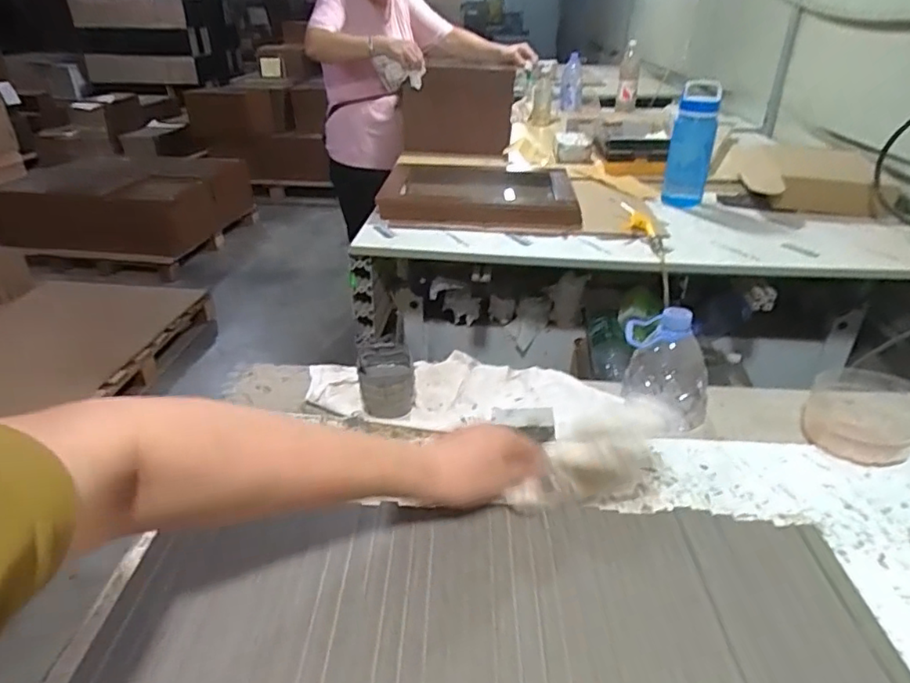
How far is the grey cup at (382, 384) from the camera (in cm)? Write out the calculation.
Edge pixels: (385, 341), (385, 418)
True size: about 8.9 cm
Size in pixels = 418 - 341 = 77 px
Focal length: about 590 px
Distance from the camera = focal length * true size / size in pixels = 590 * 8.9 / 77 = 68.2 cm
